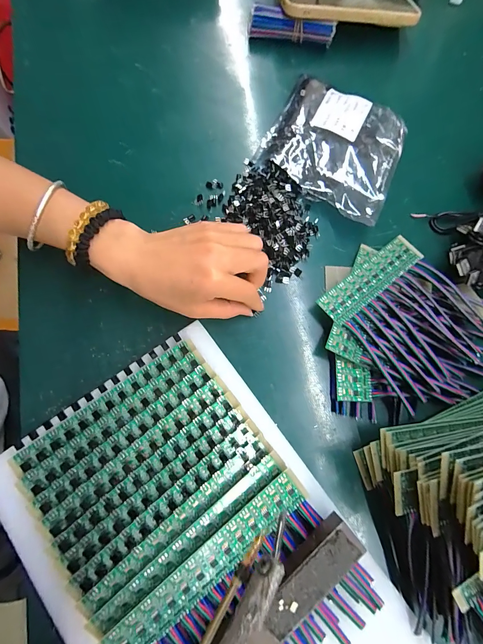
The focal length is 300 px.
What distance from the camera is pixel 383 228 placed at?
12.77 inches

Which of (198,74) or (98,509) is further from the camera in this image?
(198,74)

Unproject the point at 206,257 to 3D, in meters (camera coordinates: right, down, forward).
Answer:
(-0.026, -0.047, 0.221)

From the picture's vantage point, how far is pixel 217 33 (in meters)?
0.376

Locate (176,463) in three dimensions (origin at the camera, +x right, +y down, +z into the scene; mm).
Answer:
(-49, 107, 227)

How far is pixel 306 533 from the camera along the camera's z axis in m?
0.227

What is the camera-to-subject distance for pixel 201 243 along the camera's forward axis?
0.228m

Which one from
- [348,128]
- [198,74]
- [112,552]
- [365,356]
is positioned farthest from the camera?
[198,74]

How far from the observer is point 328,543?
21.2cm

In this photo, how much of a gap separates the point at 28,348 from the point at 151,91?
1.046 feet

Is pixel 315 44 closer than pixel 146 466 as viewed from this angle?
No

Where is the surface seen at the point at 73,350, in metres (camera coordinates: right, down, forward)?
(-0.151, 0.025, 0.269)

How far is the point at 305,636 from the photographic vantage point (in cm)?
21.8

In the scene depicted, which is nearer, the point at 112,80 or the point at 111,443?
the point at 111,443

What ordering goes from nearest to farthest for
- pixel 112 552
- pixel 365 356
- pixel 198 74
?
1. pixel 112 552
2. pixel 365 356
3. pixel 198 74

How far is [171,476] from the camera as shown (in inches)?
8.82

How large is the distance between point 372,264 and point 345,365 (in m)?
0.108

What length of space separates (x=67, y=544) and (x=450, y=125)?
2.746 feet

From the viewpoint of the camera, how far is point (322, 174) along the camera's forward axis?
31.9 cm

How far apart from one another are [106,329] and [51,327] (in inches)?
1.78

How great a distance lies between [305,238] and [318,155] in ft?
0.292

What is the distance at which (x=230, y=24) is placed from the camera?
1.246 ft

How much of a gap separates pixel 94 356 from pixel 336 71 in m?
0.474
